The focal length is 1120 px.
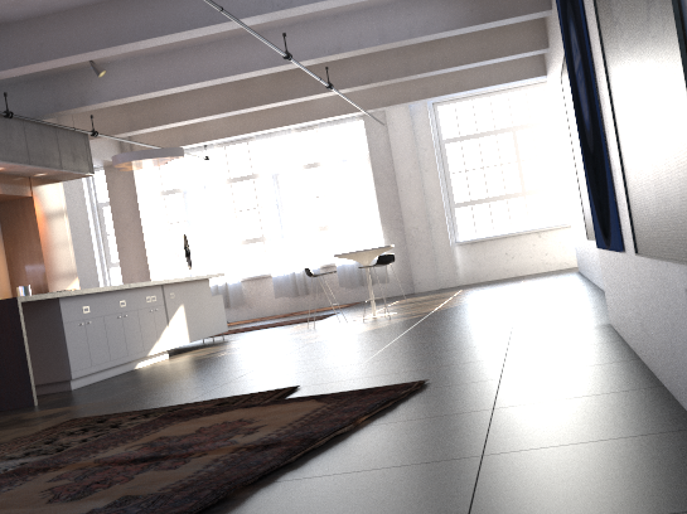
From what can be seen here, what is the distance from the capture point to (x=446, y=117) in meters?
22.9

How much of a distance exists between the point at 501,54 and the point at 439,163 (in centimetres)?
608

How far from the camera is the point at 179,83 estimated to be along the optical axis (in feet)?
48.3

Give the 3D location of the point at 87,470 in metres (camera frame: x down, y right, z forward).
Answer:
(0.95, -1.13, 4.90)

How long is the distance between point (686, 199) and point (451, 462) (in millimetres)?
1292

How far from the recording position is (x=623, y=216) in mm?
5646

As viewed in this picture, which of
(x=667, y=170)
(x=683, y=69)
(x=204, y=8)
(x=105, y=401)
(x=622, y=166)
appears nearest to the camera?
(x=683, y=69)

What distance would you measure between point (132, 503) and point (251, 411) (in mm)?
2331

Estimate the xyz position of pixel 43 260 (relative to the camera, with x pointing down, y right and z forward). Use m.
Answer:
(0.04, -4.18, 15.39)

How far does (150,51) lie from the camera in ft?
47.9

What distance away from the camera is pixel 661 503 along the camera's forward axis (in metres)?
2.93

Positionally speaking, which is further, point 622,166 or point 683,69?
point 622,166

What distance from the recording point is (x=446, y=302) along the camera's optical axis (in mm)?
16152

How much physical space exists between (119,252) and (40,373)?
10.2m

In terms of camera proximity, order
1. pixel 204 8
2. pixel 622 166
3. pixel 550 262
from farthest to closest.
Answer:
pixel 550 262
pixel 204 8
pixel 622 166

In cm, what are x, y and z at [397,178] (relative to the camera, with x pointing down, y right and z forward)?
(-159, 109, 2268)

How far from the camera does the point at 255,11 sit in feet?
37.9

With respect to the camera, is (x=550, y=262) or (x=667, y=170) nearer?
(x=667, y=170)

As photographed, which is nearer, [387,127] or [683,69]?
[683,69]

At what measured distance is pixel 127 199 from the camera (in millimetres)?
20802

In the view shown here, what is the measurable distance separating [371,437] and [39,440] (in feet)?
8.76

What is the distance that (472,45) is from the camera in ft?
55.6

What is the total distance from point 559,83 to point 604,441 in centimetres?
1212
